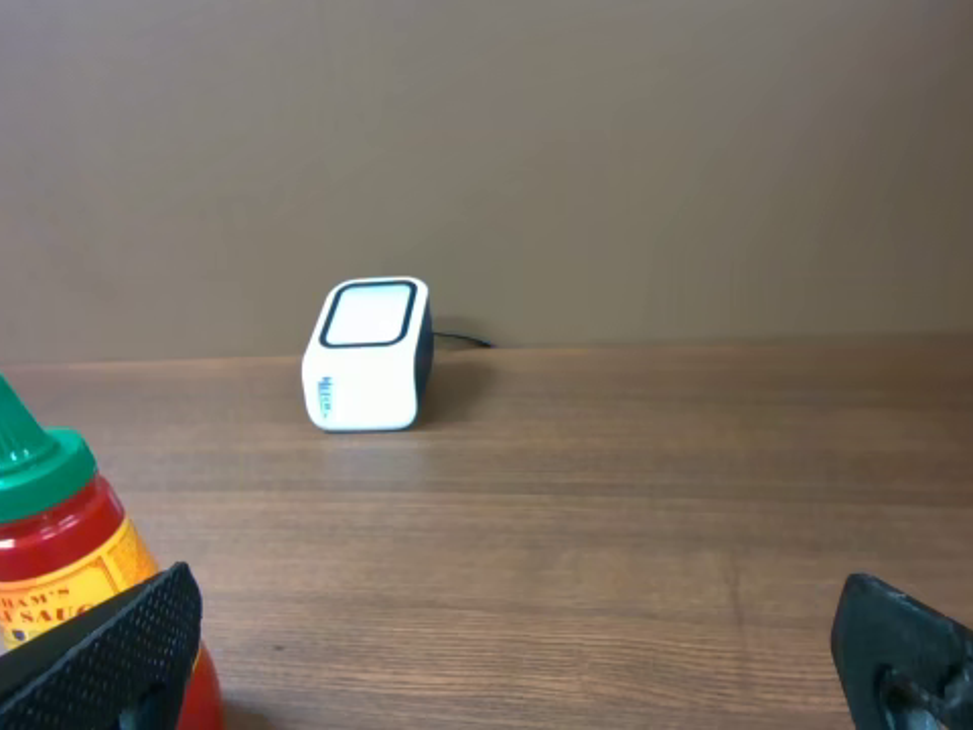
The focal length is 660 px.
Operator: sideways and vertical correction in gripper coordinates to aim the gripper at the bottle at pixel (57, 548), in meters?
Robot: You'd move 0.149 m left and 0.071 m down.
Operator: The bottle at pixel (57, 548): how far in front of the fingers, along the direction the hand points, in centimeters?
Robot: Around 9.3 cm to go.
